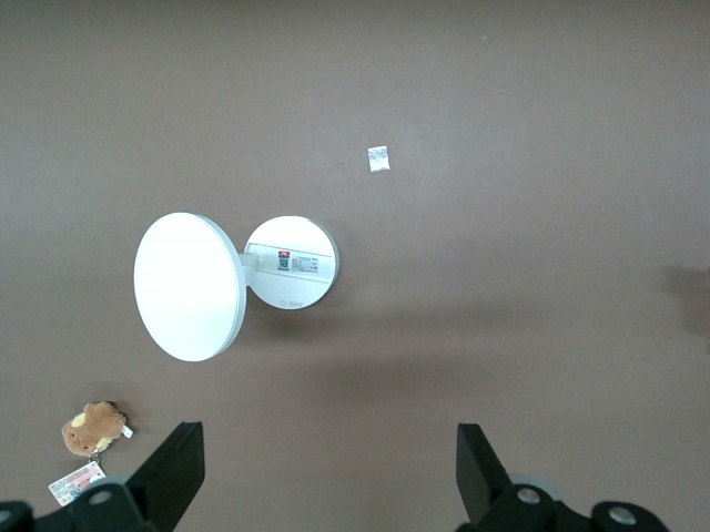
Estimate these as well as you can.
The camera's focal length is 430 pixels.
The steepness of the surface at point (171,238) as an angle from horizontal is 20 degrees.
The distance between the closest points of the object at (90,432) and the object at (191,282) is 25.9 centimeters.
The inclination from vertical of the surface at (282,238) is 82 degrees.
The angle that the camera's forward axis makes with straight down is 7 degrees.
